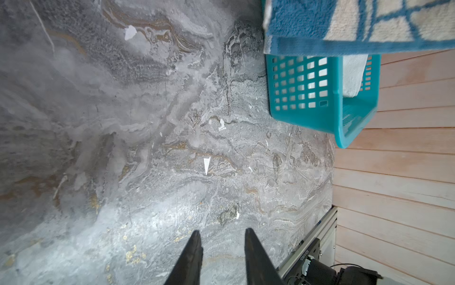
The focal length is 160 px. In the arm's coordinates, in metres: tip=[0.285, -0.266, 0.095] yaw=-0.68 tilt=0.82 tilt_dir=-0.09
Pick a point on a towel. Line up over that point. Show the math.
Towel: at (327, 28)
Going straight down, the gripper lands at: (164, 199)
Error right in the image: about 0.088 m
Error up in the image: about 0.136 m
Image right, in the arm's axes = (cos(yaw), sin(yaw)) = (cos(-0.68), sin(-0.68)) = (0.778, -0.629)
Image up, in the arm's axes = (-sin(yaw), cos(yaw)) = (0.629, 0.778)
Move = error right * image right + error up * image up = 0.088 * (0.778, -0.629) + 0.136 * (0.629, 0.778) = (0.154, 0.050) m
New position = tip + move = (0.285, -0.266) + (0.154, 0.050) = (0.439, -0.216) m
Distance to move = sqrt(0.154^2 + 0.050^2) = 0.162 m
Lined up before moving (within 0.02 m)? 0.162 >= 0.02, so no
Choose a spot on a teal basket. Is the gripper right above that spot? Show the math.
Teal basket: at (308, 103)
Going straight down, the gripper lands at: (164, 199)
Error right in the image: about 0.157 m
Error up in the image: about 0.097 m
Image right, in the arm's axes = (cos(yaw), sin(yaw)) = (cos(-0.68), sin(-0.68)) = (0.778, -0.629)
Image up, in the arm's axes = (-sin(yaw), cos(yaw)) = (0.629, 0.778)
Move = error right * image right + error up * image up = 0.157 * (0.778, -0.629) + 0.097 * (0.629, 0.778) = (0.183, -0.023) m
New position = tip + move = (0.285, -0.266) + (0.183, -0.023) = (0.468, -0.289) m
Distance to move = sqrt(0.183^2 + (-0.023)^2) = 0.184 m
Lined up (within 0.02 m)? 0.184 >= 0.02, so no
